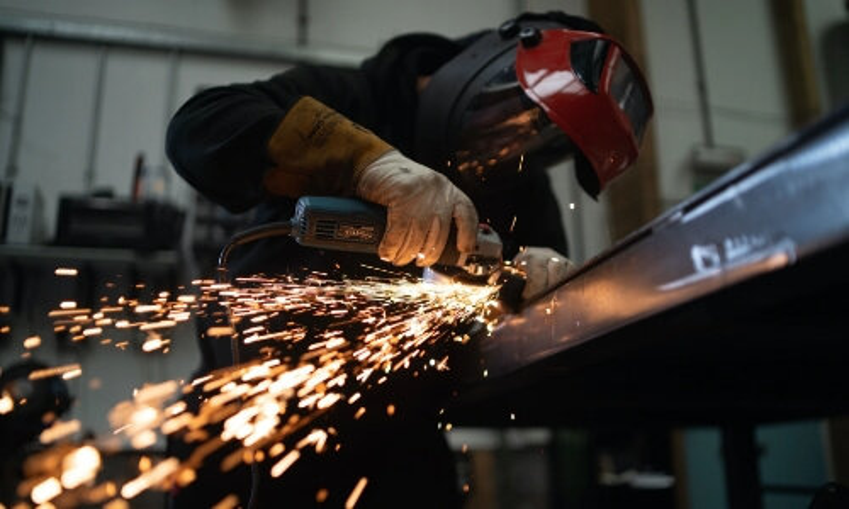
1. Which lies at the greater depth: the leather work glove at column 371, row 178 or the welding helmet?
the welding helmet
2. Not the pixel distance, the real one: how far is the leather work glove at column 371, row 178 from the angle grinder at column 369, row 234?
66 mm
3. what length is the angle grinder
315 mm
